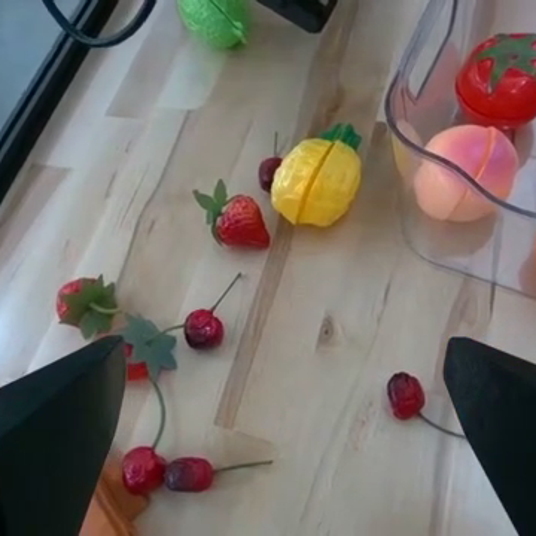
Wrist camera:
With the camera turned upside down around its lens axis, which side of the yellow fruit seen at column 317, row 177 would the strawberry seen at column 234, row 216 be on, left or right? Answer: right
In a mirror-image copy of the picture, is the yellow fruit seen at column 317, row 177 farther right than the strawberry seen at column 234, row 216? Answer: no
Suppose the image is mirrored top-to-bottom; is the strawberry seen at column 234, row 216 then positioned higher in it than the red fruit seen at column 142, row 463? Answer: no
